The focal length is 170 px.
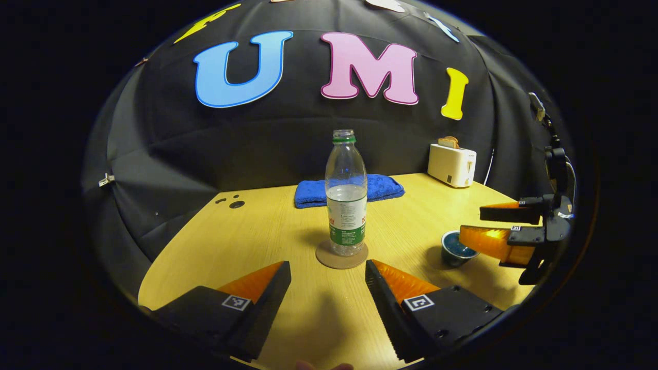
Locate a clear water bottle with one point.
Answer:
(347, 198)

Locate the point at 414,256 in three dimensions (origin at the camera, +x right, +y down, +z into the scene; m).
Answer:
(0.155, 0.148, 0.249)

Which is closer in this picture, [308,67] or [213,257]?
[213,257]

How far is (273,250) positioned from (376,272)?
0.24 metres

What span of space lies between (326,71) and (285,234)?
20.21 inches

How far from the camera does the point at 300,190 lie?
528mm

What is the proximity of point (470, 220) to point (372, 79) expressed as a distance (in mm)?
558

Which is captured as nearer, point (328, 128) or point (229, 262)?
point (229, 262)

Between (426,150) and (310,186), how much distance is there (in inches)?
20.54

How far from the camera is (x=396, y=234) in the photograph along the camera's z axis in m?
0.32

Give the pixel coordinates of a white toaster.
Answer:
[452,163]

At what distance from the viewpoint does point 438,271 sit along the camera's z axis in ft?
0.66

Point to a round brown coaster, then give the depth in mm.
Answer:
(342, 256), 269 mm

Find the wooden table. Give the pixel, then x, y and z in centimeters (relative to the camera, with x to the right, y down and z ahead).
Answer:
(246, 242), at (-17.9, 13.9, 31.0)

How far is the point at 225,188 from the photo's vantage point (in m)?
0.54

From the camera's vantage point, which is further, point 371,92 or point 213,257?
point 371,92

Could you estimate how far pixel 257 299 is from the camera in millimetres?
73

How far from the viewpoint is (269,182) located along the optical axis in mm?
564

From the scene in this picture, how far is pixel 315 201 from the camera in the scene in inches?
18.84

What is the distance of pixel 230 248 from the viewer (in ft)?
0.93

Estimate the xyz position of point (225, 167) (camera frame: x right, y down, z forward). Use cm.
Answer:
(-35.4, -7.0, 49.3)

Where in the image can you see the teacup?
(455,248)
